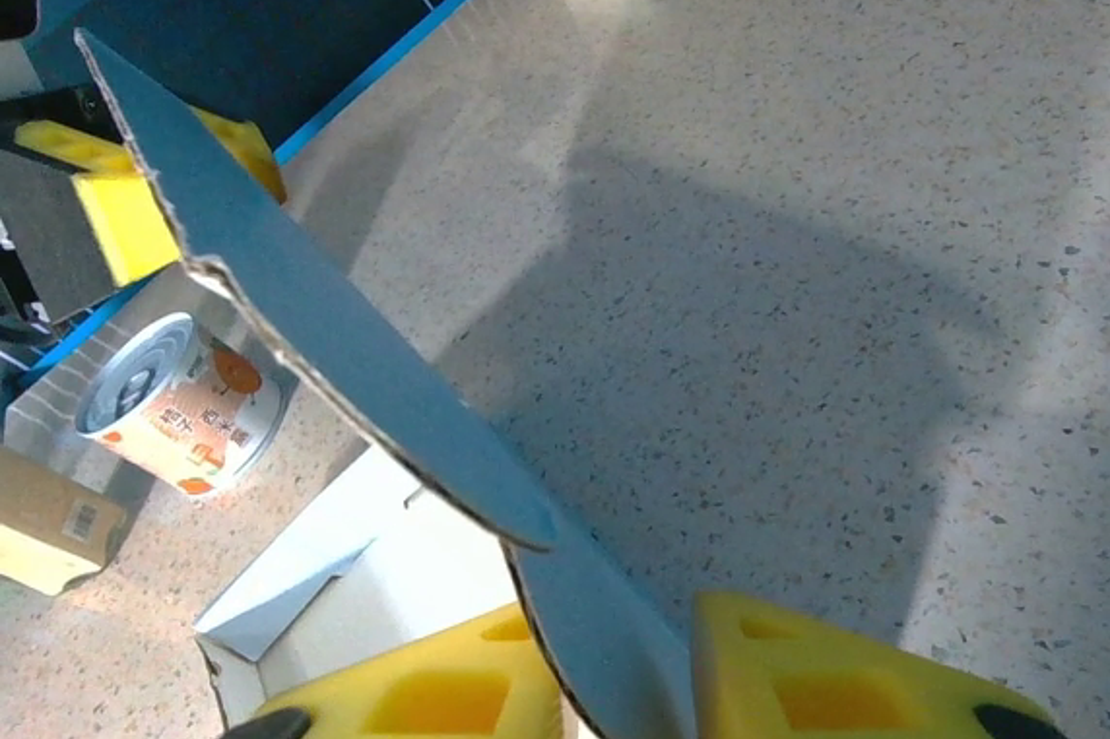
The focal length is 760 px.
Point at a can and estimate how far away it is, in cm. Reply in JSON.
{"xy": [179, 406], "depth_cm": 35.9}
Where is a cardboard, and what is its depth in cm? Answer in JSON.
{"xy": [618, 660], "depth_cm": 8.4}
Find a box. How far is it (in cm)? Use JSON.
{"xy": [59, 528], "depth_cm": 37.9}
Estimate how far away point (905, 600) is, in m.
0.20
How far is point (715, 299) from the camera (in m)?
0.30
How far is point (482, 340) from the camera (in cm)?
36.2
